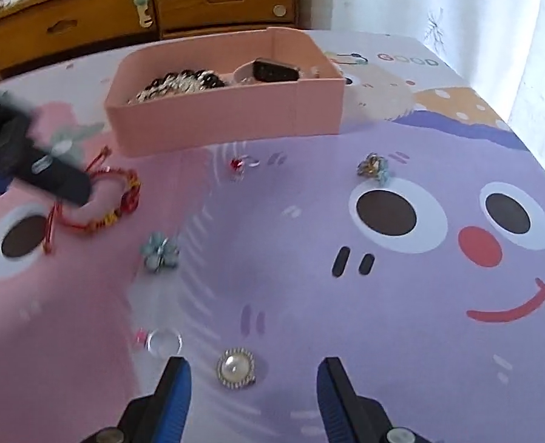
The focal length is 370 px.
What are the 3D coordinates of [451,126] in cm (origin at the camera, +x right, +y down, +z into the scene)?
(16.5, -9.2, 31.0)

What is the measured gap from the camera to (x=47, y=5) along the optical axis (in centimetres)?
68.9

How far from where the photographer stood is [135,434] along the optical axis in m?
0.071

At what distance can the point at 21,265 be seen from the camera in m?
0.202

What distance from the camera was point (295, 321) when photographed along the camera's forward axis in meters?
0.180

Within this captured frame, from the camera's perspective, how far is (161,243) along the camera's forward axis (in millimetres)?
196

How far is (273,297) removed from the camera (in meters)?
0.189

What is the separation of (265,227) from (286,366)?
87 millimetres

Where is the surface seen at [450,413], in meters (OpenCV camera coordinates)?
(0.086, 0.088, 0.145)

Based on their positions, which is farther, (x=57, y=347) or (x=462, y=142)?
(x=462, y=142)

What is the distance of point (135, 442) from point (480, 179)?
11.25 inches

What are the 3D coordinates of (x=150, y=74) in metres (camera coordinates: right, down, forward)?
(-0.117, -0.147, 0.334)

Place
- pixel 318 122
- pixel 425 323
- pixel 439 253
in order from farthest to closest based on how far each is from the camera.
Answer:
1. pixel 318 122
2. pixel 439 253
3. pixel 425 323

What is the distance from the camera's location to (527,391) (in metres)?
0.149

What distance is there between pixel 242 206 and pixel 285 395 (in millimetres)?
120

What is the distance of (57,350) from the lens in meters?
0.164

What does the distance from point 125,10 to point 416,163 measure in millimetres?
820

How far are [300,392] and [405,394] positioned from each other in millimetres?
50

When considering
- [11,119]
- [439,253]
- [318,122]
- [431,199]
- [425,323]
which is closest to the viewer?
[11,119]

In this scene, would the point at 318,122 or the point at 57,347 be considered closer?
the point at 57,347

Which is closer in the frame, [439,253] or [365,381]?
[365,381]

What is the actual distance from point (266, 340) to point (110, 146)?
0.211 meters

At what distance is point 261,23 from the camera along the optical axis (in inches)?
32.78
